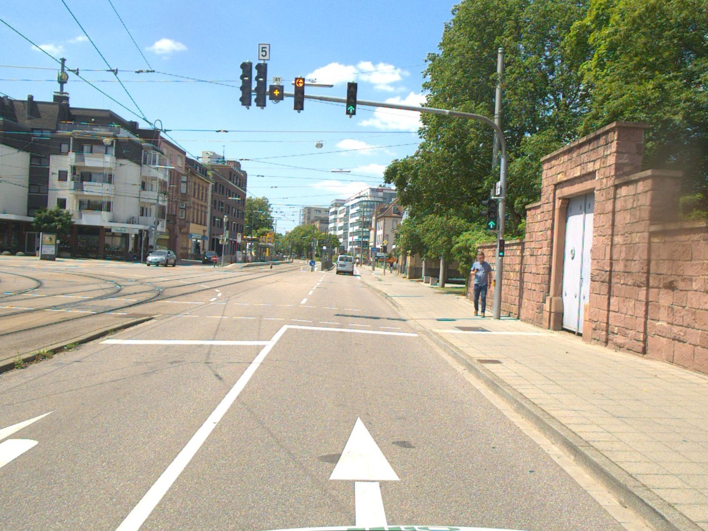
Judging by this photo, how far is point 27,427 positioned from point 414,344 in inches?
314

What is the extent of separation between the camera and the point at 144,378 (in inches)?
335

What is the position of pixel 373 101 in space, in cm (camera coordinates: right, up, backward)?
(52, 418, -1918)

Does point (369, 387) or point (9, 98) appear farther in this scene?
point (9, 98)

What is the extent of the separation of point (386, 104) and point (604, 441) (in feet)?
48.3

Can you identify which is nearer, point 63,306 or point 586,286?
point 586,286

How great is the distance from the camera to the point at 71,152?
242 feet

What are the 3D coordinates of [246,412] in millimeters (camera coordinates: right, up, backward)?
(-1029, -1339, -6867)

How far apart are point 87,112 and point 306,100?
66.4m

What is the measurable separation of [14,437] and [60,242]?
74.7 m

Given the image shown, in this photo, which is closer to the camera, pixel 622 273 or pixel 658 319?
pixel 658 319

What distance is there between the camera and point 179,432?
620 centimetres

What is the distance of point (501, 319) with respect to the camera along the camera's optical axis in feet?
61.3

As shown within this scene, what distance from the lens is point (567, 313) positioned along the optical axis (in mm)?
16031

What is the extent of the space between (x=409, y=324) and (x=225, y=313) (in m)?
4.49

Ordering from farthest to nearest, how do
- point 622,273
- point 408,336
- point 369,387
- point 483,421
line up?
point 408,336, point 622,273, point 369,387, point 483,421

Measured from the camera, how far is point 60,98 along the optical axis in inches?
3156

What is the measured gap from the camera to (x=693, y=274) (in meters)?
9.91

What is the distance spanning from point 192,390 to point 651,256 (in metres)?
7.45

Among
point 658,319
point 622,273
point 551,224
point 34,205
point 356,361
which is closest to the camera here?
point 356,361

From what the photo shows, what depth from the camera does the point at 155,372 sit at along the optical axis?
889 cm

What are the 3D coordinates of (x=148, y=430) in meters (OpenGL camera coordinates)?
(-1.72, -1.33, -6.05)

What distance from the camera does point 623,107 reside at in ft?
61.0
